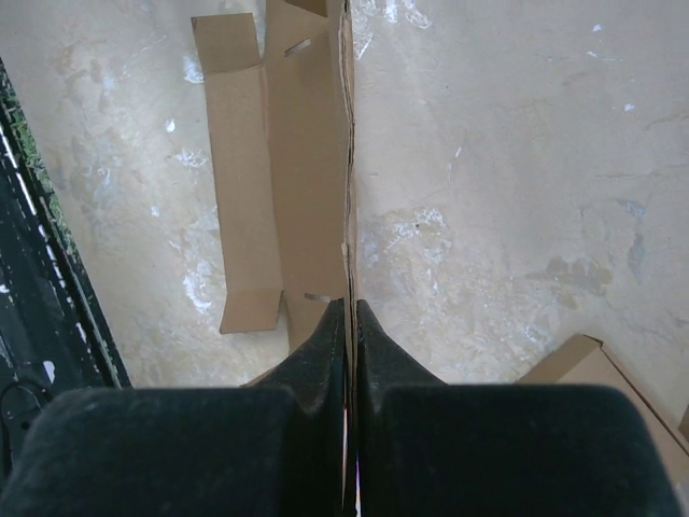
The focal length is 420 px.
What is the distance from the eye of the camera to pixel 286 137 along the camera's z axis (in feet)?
1.071

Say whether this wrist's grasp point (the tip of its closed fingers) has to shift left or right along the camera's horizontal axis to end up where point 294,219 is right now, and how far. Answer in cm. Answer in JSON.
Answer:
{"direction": "left", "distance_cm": 4.4}

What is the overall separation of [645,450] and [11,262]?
429 mm

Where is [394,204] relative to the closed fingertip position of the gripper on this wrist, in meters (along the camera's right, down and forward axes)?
(0.037, -0.066, 0.202)

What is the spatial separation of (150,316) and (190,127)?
15.9 centimetres

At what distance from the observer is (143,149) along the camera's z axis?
34.3 centimetres

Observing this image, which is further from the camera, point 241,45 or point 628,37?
point 628,37

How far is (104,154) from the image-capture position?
1.122 feet

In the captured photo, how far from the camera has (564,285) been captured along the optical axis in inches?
14.17

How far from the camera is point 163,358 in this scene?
352mm

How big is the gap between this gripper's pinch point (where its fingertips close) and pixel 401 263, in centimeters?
21.0

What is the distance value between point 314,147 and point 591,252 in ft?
0.818

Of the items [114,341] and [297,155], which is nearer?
[297,155]

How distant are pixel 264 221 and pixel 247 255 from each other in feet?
0.104

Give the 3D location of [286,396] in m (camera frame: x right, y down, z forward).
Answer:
(-0.006, 0.013, 0.041)

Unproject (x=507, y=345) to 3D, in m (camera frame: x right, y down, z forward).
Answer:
(0.133, 0.069, 0.361)

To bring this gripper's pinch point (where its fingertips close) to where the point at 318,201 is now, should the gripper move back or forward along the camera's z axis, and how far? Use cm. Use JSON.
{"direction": "forward", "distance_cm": 17.2}

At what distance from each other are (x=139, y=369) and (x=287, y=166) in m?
0.210

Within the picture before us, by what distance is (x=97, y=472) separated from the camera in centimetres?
3.1

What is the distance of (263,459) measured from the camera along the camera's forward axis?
35mm

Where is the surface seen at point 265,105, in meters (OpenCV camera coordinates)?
(-0.069, -0.127, 0.336)

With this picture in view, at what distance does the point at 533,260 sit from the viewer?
358 mm

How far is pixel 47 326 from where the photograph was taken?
1.125ft

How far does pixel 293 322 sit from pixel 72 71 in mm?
271
